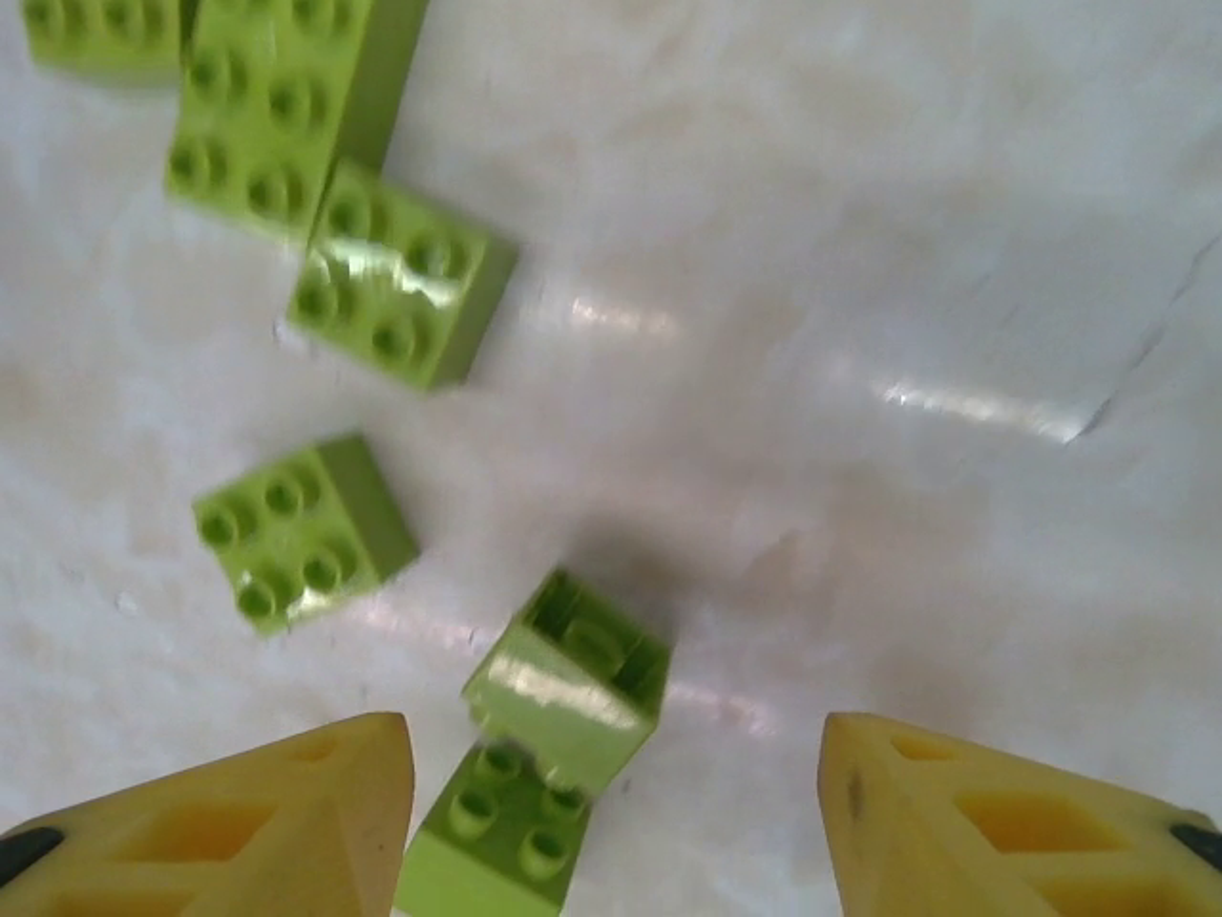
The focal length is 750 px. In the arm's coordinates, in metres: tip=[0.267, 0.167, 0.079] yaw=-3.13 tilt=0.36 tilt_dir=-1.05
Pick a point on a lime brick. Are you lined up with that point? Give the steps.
Lime brick: at (405, 277)
Going straight down, the gripper lands at: (671, 591)
Offset right in the picture ~ -0.045 m
Offset up in the picture ~ 0.063 m
Picture right, in the arm's axes = (cos(yaw), sin(yaw)) = (cos(-3.13), sin(-3.13)) = (-1.000, -0.012)
Picture up, in the arm's axes = (-sin(yaw), cos(yaw)) = (0.012, -1.000)
Move = offset right * picture right + offset up * picture up = -0.045 * (-1.000, -0.012) + 0.063 * (0.012, -1.000) = (0.046, -0.062) m
New position = tip + move = (0.267, 0.167) + (0.046, -0.062) = (0.313, 0.105) m
Distance to move = sqrt(0.046**2 + (-0.062)**2) = 0.077 m
Lined up (within 0.02 m)? 0.077 >= 0.02, so no
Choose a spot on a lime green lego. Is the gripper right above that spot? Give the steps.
Lime green lego: at (308, 533)
Going straight down, the gripper lands at: (671, 591)
Offset right in the picture ~ -0.070 m
Offset up in the picture ~ 0.015 m
Picture right, in the arm's axes = (cos(yaw), sin(yaw)) = (cos(-3.13), sin(-3.13)) = (-1.000, -0.012)
Picture up, in the arm's axes = (-sin(yaw), cos(yaw)) = (0.012, -1.000)
Move = offset right * picture right + offset up * picture up = -0.070 * (-1.000, -0.012) + 0.015 * (0.012, -1.000) = (0.070, -0.014) m
New position = tip + move = (0.267, 0.167) + (0.070, -0.014) = (0.337, 0.153) m
Distance to move = sqrt(0.070**2 + (-0.014)**2) = 0.071 m
Lined up (within 0.02 m)? 0.071 >= 0.02, so no
